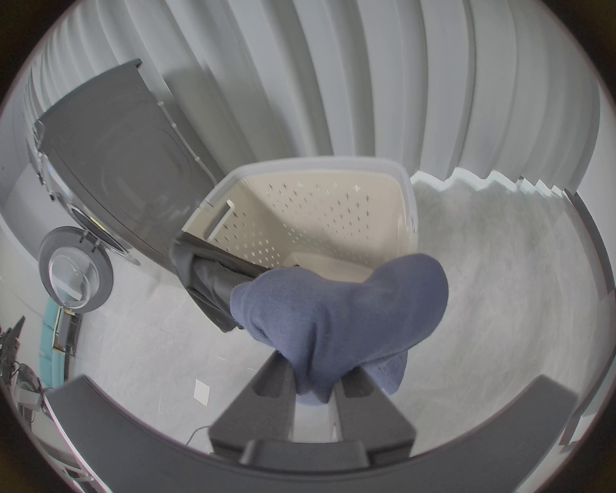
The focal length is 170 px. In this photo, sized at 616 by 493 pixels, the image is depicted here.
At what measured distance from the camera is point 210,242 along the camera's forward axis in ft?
1.113

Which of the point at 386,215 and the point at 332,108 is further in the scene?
the point at 332,108

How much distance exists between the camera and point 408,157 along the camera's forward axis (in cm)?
58.1

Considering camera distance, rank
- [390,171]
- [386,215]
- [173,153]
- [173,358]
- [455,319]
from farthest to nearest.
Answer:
[173,358] > [173,153] > [455,319] > [386,215] > [390,171]

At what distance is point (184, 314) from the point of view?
23.81 inches

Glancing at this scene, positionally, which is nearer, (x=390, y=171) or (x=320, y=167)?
(x=390, y=171)

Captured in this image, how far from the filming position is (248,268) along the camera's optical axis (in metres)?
0.331

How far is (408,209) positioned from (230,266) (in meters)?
0.300

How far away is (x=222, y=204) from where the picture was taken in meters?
0.358

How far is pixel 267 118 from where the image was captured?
57.3cm

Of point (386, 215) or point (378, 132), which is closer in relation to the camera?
point (386, 215)

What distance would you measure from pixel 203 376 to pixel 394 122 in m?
1.153

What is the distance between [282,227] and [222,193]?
0.208 m

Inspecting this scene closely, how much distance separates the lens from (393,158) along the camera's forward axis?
0.607 metres

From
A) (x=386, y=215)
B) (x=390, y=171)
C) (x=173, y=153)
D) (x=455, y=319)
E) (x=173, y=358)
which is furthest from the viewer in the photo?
(x=173, y=358)

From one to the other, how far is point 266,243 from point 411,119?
2.209 feet

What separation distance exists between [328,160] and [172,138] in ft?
1.868

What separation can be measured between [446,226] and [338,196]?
1.621 feet

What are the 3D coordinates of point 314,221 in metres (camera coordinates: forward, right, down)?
(0.430, 0.015, -0.062)

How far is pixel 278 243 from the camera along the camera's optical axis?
0.539 meters

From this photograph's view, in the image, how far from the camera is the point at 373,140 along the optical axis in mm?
594

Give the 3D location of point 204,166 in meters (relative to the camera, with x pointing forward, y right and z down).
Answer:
(0.563, -0.419, -0.318)

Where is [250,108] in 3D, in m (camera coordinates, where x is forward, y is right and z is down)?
(0.516, -0.227, -0.533)
